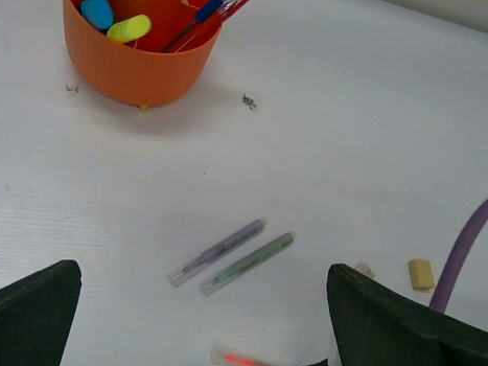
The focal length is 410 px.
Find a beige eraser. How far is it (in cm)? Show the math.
Position in the image: (419, 268)
Edge pixels: (418, 259), (424, 289)
Span in the image = sqrt((424 - 418)**2 + (289 - 259)**2) = 31 px
Real span ~ 3.4 cm
Depth = focal length * real span / span in the image = 410 * 3.4 / 31 = 45.0 cm
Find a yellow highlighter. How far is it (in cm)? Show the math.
Position in the image: (129, 30)
Edge pixels: (109, 38), (149, 22)
Span in the image = sqrt((149 - 109)**2 + (38 - 22)**2) = 43 px
Real span ~ 3.7 cm
Depth = focal length * real span / span in the image = 410 * 3.7 / 43 = 35.3 cm
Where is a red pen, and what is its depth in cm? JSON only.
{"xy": [201, 30], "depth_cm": 38.3}
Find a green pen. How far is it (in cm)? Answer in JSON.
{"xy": [242, 266], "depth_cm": 40.1}
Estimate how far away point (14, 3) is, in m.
0.434
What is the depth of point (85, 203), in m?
0.378
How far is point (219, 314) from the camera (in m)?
0.380
